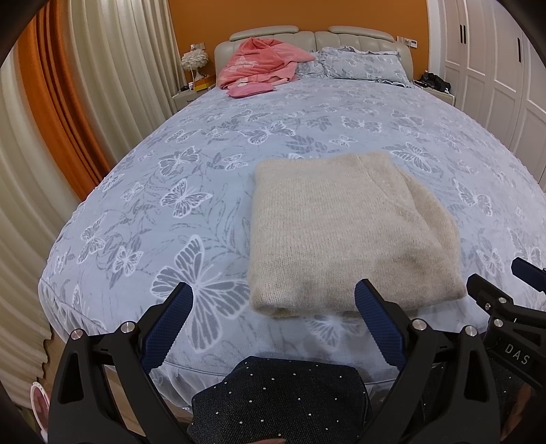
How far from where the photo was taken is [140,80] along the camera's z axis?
1194mm

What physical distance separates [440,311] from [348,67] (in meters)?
1.566

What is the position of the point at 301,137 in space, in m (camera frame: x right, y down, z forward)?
(0.074, -0.216, 0.503)

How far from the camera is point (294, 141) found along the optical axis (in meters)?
0.489

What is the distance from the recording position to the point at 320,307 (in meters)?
0.181

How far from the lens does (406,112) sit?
0.650 meters

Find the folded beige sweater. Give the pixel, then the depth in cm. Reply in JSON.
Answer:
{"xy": [345, 229], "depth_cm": 20.1}

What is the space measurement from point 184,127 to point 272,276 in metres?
0.749

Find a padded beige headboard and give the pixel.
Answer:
(314, 38)

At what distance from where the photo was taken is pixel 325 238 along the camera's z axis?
196 mm

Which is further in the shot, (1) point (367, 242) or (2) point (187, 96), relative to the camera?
(2) point (187, 96)

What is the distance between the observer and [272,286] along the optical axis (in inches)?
6.97

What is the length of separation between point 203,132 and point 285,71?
91.8cm

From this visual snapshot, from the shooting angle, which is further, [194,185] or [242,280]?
[194,185]

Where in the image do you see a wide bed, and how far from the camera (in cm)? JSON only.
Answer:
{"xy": [239, 143], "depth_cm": 51.7}

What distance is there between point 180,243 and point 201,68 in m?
2.268

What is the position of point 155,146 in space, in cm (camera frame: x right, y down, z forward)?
(-41.5, -27.2, 63.0)

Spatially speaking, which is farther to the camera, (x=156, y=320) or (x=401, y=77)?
(x=401, y=77)

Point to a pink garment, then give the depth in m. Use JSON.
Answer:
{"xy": [259, 61], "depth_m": 1.166}

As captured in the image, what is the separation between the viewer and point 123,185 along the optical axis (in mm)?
469

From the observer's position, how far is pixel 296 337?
19.6cm
